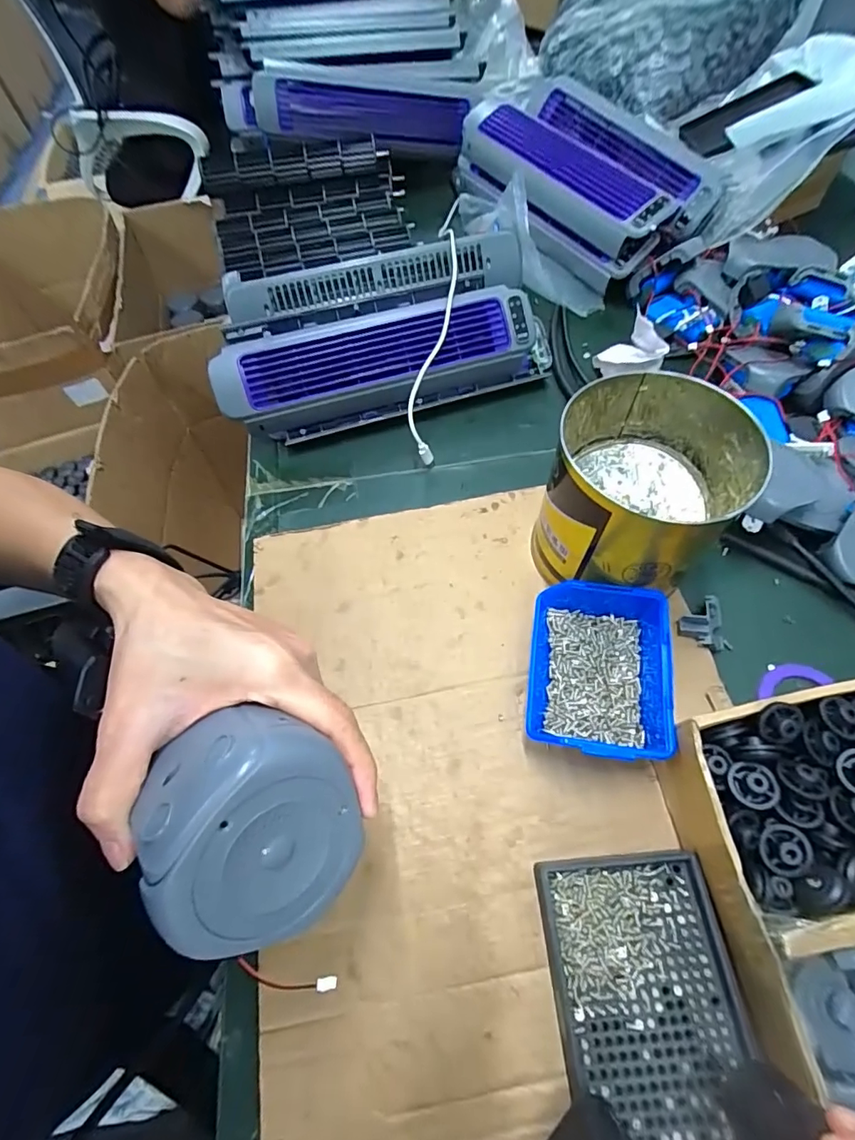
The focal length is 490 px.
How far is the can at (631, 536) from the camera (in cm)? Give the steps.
Endpoints: (547, 481), (769, 481)
Real size ≈ 15.6 cm
Apparent size = 769 - 547 = 222 px
Distance = focal length * real size / apparent size = 490 * 15.6 / 222 = 34.4 cm
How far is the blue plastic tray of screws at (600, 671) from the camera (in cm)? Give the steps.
Endpoints: (602, 584), (602, 759)
Real size ≈ 11.7 cm
Apparent size = 759 - 584 = 175 px
Distance = focal length * real size / apparent size = 490 * 11.7 / 175 = 32.8 cm
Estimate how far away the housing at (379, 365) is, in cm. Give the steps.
Endpoints: (217, 406), (542, 335)
Real size ≈ 31.6 cm
Apparent size = sqrt((542 - 217)^2 + (406 - 335)^2) = 333 px
Distance = focal length * real size / apparent size = 490 * 31.6 / 333 = 46.5 cm
